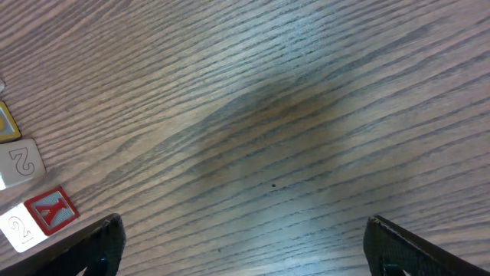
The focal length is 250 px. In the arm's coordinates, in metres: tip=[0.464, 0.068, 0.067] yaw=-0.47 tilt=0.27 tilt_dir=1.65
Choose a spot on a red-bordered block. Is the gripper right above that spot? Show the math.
Red-bordered block: at (51, 209)
Spot straight below the gripper: (258, 167)
Error right in the image ≈ -0.152 m
Error up in the image ≈ -0.037 m
Image right, in the arm's axes = (cos(yaw), sin(yaw)) = (cos(-0.47), sin(-0.47)) = (0.892, -0.453)
Image up, in the arm's axes = (-sin(yaw), cos(yaw)) = (0.453, 0.892)
Move = error right × image right + error up × image up = -0.152 × (0.892, -0.453) + (-0.037) × (0.453, 0.892) = (-0.152, 0.036) m
New position = tip + move = (0.464, 0.068) + (-0.152, 0.036) = (0.312, 0.104) m
Distance to move = √((-0.152)² + 0.036²) = 0.156 m
Lined up (within 0.02 m)? 0.156 ≥ 0.02, so no
